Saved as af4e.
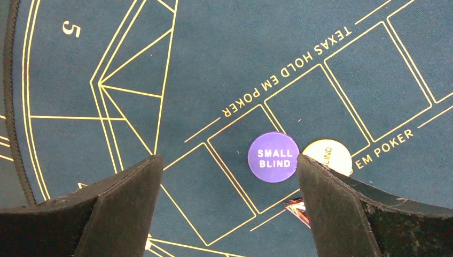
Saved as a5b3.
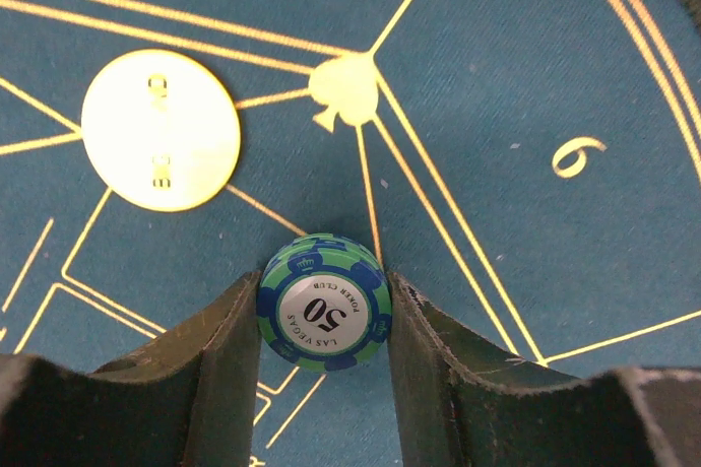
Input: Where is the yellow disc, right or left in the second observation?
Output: left
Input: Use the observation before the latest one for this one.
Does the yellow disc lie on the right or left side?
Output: right
